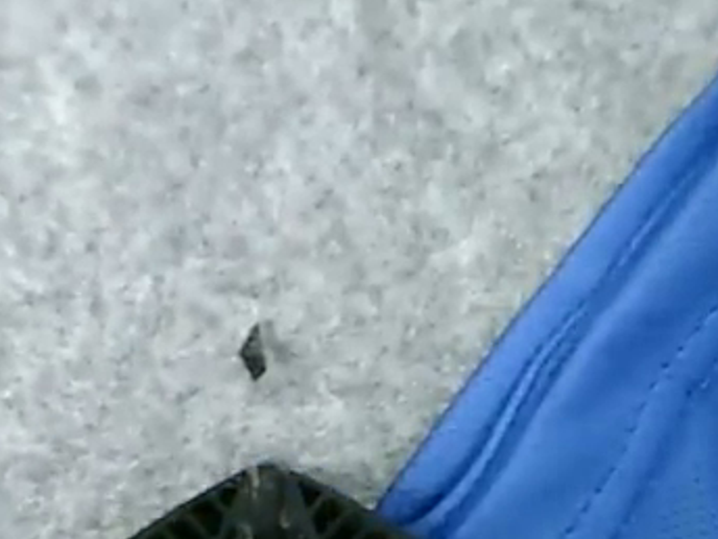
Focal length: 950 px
What's the z-distance of the spot at pixel (307,450) from the camera? Roughly is fine.
Answer: 15 cm
What's the distance between the spot at pixel (284,498) and the spot at pixel (385,343)? Roughly is fine.
Answer: 3 cm
How far back from the lens is the spot at pixel (585,454)? Roughly is fine.
Answer: 14 cm
